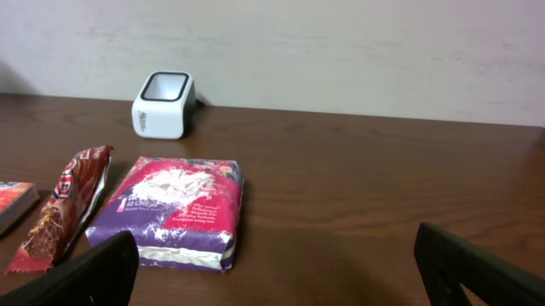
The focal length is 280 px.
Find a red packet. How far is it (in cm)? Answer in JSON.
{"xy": [66, 209], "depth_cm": 27.8}
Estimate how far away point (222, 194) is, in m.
0.276
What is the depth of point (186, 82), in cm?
48.0
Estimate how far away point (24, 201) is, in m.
0.314
